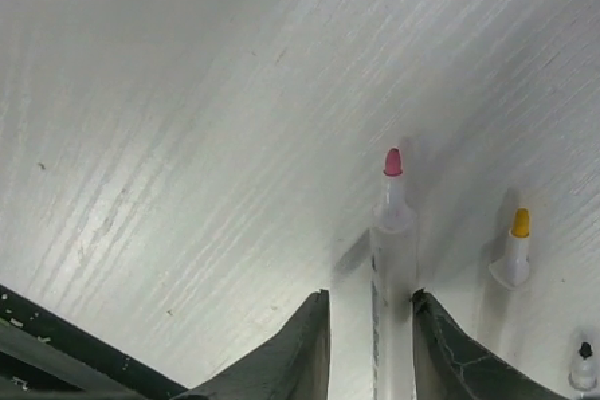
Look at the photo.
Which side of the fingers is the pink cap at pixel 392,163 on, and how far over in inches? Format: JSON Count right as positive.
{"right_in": 0.2}
